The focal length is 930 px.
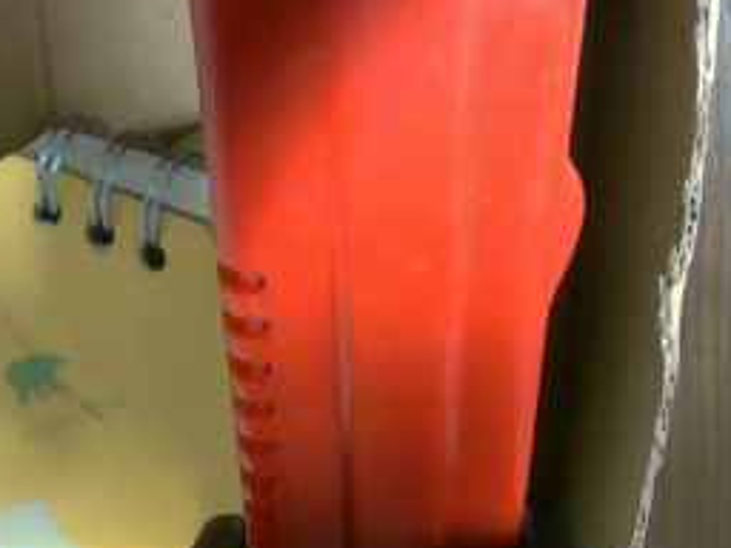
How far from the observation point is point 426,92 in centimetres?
6.3

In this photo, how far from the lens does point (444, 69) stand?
63mm

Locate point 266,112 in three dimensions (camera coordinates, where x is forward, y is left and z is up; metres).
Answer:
(0.065, 0.007, 0.011)

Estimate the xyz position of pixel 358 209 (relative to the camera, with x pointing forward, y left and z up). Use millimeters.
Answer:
(67, 1, 5)

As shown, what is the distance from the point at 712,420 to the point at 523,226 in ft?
0.594

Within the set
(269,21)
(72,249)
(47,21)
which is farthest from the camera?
(47,21)

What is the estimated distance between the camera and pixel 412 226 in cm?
6.8

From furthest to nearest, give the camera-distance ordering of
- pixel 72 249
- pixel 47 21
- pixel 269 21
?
pixel 47 21 → pixel 72 249 → pixel 269 21

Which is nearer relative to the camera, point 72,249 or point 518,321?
point 518,321

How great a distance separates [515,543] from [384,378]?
0.80 inches

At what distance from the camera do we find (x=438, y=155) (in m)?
0.065

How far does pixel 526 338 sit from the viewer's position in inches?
2.91

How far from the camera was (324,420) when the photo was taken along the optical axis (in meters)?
0.075

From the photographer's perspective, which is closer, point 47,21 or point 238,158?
point 238,158

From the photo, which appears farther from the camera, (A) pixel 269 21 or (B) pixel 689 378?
(B) pixel 689 378

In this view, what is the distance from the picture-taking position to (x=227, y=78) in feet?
0.214

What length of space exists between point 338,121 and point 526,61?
14mm

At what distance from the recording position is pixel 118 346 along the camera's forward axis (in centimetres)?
13.6

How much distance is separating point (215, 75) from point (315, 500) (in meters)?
0.035

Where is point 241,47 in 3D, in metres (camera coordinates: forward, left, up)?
(0.064, 0.009, 0.016)

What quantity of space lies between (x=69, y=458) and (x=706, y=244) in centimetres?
14.5

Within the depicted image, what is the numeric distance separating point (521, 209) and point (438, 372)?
14 mm

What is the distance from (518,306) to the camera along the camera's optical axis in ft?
0.236
